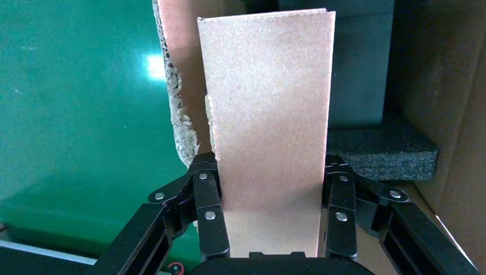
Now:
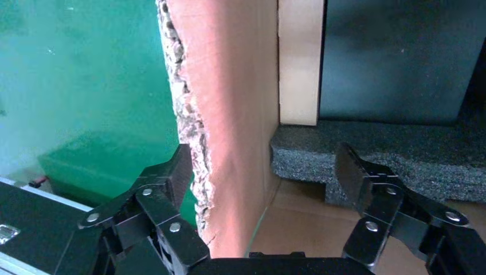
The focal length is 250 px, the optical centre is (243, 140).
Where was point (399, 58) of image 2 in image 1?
[333, 80]
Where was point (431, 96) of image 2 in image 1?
[360, 107]
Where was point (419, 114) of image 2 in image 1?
[354, 121]
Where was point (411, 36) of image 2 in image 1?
[339, 64]
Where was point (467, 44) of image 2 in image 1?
[376, 69]
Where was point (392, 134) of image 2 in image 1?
[336, 137]
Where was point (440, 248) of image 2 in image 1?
on the gripper
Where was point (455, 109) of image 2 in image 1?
[378, 115]
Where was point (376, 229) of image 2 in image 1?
on the gripper
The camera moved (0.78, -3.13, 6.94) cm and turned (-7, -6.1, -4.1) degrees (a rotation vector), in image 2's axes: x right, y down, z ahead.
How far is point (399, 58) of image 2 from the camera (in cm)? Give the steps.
Match in image 1: (333, 80)
Lens distortion: small
With the camera's turn undone = (333, 80) rotated by (7, 6.1, 4.1) degrees = (374, 51)
Parallax in x = 374 - 399 = -25 px
Pixels from centre = 374 - 243 = 131 px
Depth = (focal length * move right - pixels from centre * move ahead) / parallax = (250 * 0.78 - 131 * 6.94) / (-25) = (195 - 909.14) / (-25) = -714.14 / (-25) = 28.6 cm
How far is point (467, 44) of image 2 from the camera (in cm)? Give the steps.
Match in image 1: (376, 69)
Lens distortion: small
With the camera's turn undone = (376, 69) rotated by (7, 6.1, 4.1) degrees = (426, 40)
Parallax in x = 426 - 467 = -41 px
Pixels from centre = 426 - 243 = 183 px
Depth = (focal length * move right - pixels from centre * move ahead) / parallax = (250 * 0.78 - 183 * 6.94) / (-41) = (195 - 1270.02) / (-41) = -1075.02 / (-41) = 26.2 cm
